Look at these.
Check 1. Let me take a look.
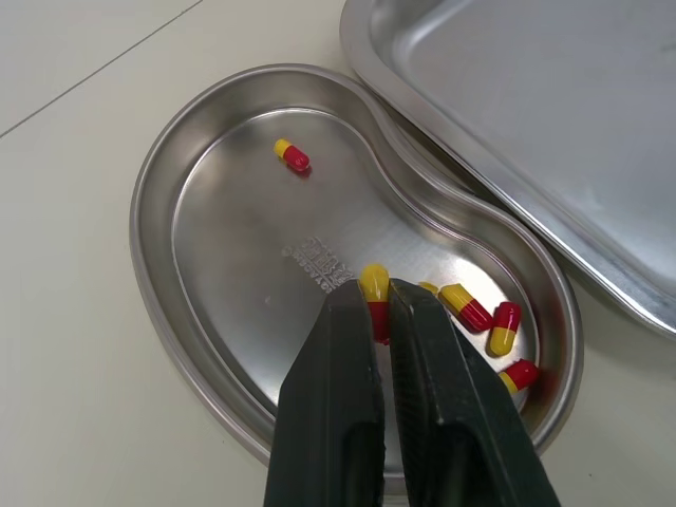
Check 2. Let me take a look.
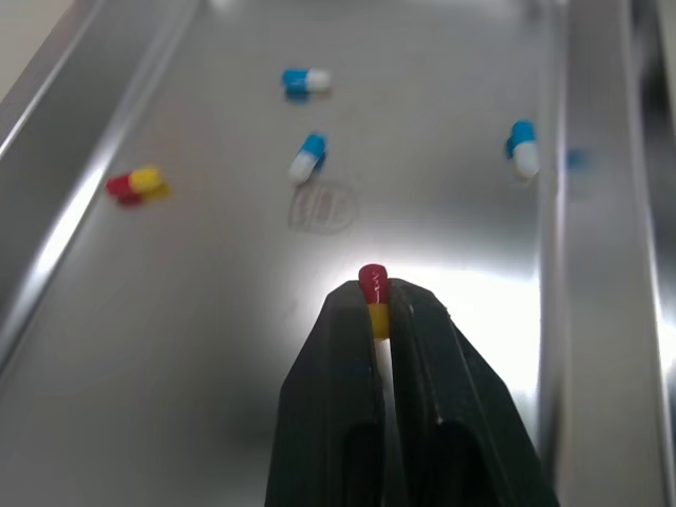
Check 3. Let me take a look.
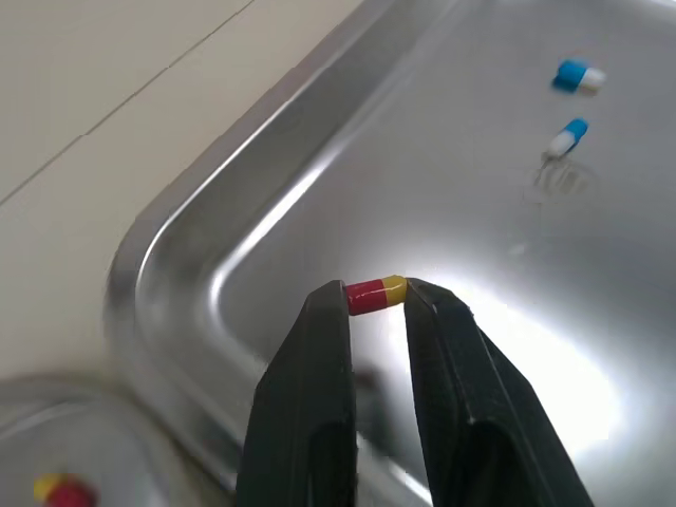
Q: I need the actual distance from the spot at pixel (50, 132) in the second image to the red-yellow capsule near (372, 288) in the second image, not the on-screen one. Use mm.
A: 126
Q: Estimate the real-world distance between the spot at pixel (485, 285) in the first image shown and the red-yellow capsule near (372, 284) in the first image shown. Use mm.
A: 70
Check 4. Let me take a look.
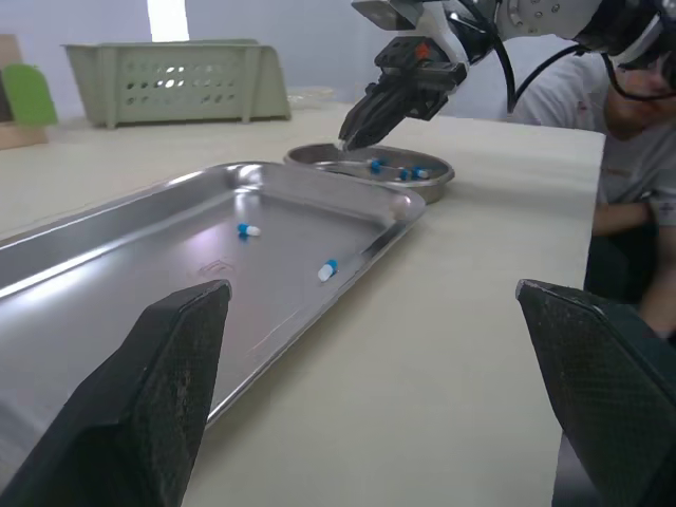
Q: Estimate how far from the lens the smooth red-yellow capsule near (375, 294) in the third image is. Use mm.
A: 99
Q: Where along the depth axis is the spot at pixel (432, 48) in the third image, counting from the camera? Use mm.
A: 204
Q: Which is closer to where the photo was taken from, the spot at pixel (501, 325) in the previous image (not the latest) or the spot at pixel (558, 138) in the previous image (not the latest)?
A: spot at pixel (501, 325) in the previous image (not the latest)
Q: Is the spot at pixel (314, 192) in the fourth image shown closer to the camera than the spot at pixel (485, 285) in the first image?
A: Nope.
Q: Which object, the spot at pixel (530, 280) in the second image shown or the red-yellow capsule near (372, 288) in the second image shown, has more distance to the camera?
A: spot at pixel (530, 280) in the second image shown
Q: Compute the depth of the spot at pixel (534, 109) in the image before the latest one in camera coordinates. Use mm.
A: 182
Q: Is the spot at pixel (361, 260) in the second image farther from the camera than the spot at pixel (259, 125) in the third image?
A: Nope.
